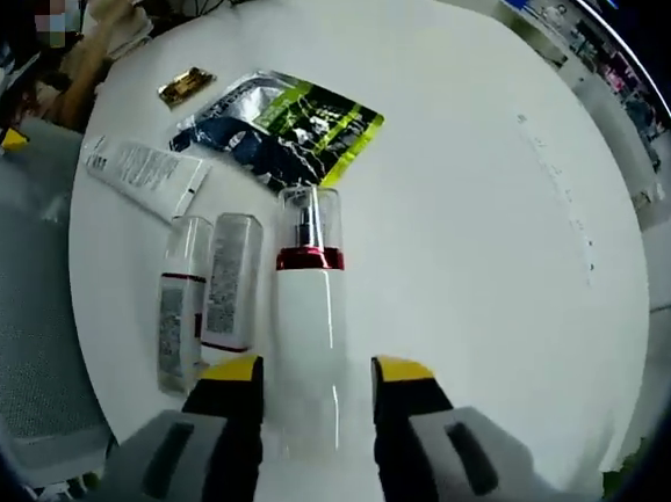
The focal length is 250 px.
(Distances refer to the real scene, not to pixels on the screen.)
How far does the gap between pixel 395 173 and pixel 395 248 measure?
0.06 meters

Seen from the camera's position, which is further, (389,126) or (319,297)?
(389,126)

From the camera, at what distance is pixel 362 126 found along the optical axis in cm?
19.0

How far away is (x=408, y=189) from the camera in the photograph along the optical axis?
181 millimetres

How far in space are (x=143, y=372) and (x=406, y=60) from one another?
1.401 ft

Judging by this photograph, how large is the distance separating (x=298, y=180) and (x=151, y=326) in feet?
0.53

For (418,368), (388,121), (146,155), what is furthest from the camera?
(388,121)

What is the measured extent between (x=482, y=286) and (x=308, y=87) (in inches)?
9.23

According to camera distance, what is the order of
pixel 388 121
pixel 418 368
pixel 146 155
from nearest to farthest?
1. pixel 418 368
2. pixel 146 155
3. pixel 388 121

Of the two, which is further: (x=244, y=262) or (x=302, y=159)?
(x=302, y=159)

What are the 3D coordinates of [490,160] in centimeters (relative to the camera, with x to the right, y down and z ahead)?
(15.8, -9.0, 19.9)

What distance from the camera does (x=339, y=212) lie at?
170 mm

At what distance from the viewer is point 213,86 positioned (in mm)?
198

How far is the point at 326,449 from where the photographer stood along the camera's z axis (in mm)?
132

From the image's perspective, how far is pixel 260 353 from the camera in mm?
146

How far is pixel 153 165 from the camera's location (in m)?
0.15

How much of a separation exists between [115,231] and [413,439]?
25.4 cm

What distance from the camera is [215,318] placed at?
12.2cm

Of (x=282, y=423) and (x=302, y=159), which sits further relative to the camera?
(x=302, y=159)

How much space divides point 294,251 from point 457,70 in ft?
1.10

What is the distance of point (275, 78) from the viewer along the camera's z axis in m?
0.20

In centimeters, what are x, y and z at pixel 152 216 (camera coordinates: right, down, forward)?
(-15.1, -2.9, 16.0)

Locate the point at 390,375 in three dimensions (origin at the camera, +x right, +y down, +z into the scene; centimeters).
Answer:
(2.3, 5.0, 8.8)
